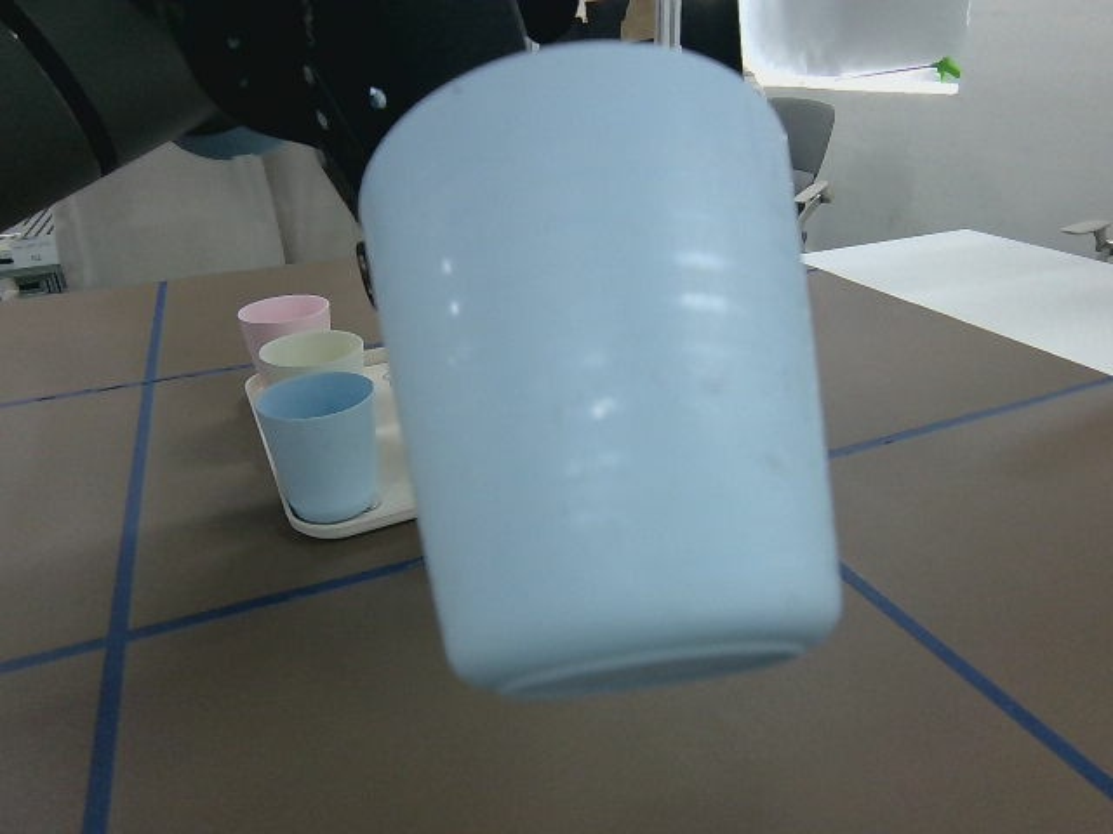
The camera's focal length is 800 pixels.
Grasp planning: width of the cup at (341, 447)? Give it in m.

Looks like 0.066m.

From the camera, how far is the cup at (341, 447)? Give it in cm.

50.6cm from the camera.

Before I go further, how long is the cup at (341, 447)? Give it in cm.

About 10.1cm, I think.

